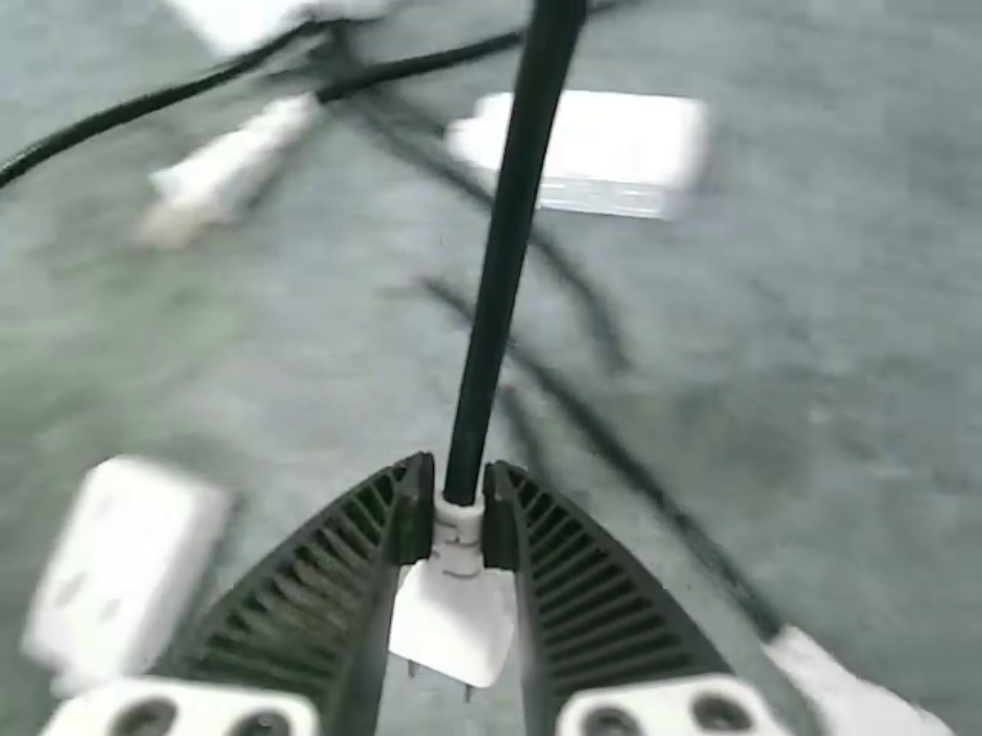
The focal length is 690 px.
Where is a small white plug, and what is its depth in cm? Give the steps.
Pixel: (209, 187)
Edge pixels: (211, 143), (247, 203)
Apparent span = √((247 - 211)² + (203 - 143)²) = 70 px
Actual span ≈ 2.0 cm
Depth = focal length · actual span / apparent span = 690 · 2.0 / 70 = 19.7 cm
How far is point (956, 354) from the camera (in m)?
0.175
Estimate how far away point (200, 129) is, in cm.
22.2
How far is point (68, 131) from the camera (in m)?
0.224
